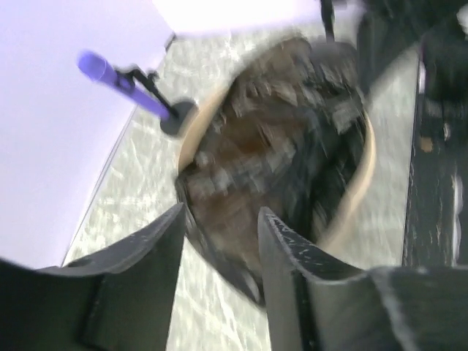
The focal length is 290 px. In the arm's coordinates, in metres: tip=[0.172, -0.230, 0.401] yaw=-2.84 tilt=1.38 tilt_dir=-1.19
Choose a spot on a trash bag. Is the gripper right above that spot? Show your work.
Trash bag: at (267, 144)
Where the gripper would land: (315, 291)
Offset right in the image ≈ -0.006 m
Offset up in the image ≈ 0.128 m
Image right, in the arm's axes = (cos(yaw), sin(yaw)) = (cos(-2.84), sin(-2.84)) = (-0.955, -0.297)
Image up, in the arm's axes = (-sin(yaw), cos(yaw)) = (0.297, -0.955)
Move = offset right × image right + offset up × image up = -0.006 × (-0.955, -0.297) + 0.128 × (0.297, -0.955) = (0.044, -0.120) m
Target = tip + move = (0.172, -0.230) + (0.044, -0.120) = (0.216, -0.350) m
Length of the move = √(0.044² + (-0.120)²) = 0.128 m
Lined up (within 0.02 m)? 0.128 ≥ 0.02, so no
